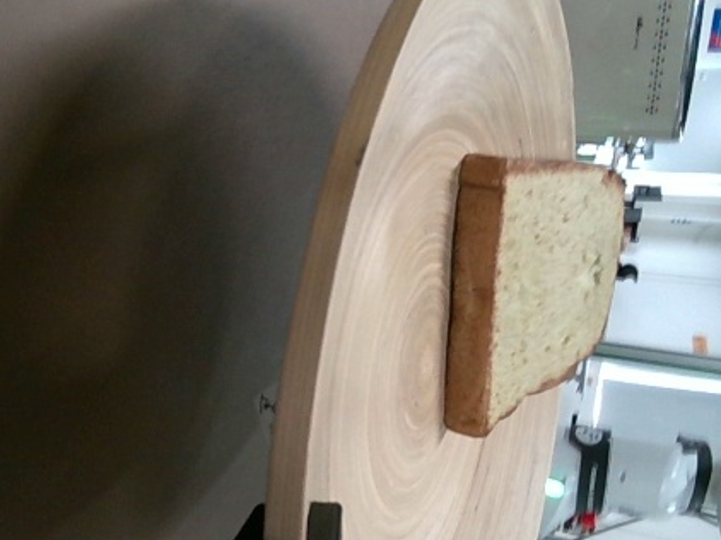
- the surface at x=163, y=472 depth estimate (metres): 0.210
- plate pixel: x=380, y=438
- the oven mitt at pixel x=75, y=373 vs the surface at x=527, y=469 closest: no oven mitt in view
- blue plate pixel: not visible
